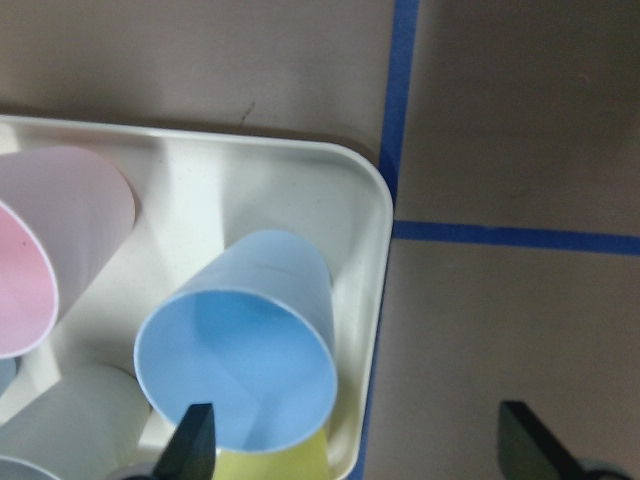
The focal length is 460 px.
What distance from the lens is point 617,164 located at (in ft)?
0.690

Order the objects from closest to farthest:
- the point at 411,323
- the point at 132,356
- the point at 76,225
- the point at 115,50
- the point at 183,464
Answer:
the point at 183,464, the point at 76,225, the point at 115,50, the point at 411,323, the point at 132,356

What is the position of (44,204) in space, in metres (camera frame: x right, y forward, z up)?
(-0.107, 0.176, 0.013)

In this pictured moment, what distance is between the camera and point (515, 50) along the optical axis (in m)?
0.195

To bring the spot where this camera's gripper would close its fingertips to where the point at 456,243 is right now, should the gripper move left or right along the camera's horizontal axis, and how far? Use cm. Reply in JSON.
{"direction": "right", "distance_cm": 5.5}

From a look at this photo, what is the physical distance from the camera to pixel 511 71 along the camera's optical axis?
19.9 centimetres

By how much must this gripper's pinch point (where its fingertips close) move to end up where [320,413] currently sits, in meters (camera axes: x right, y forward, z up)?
(-0.013, 0.020, -0.009)

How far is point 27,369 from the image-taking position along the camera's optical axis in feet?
0.947

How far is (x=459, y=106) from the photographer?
0.207 m

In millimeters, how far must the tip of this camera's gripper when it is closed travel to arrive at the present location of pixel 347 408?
123

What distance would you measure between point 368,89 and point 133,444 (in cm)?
22.9

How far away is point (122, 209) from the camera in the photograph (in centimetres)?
22.5

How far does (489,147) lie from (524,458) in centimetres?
13.5

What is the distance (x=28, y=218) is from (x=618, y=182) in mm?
248

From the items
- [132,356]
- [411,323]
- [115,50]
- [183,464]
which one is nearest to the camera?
[183,464]

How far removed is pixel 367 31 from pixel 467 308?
0.147 metres

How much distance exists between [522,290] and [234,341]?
14.9cm

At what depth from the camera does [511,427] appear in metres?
0.135

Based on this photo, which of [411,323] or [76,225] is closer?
[76,225]

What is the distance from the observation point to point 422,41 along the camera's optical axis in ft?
0.648

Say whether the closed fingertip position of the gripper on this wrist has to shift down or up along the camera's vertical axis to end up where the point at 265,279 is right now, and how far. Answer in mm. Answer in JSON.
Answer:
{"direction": "up", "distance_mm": 44}

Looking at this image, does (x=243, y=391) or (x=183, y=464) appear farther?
(x=243, y=391)

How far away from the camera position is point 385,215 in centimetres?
22.0

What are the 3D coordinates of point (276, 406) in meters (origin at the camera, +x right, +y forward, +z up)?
(-0.021, 0.198, -0.072)

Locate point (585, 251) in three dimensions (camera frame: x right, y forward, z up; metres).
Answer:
(0.129, 0.228, -0.006)

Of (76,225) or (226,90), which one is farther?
(226,90)
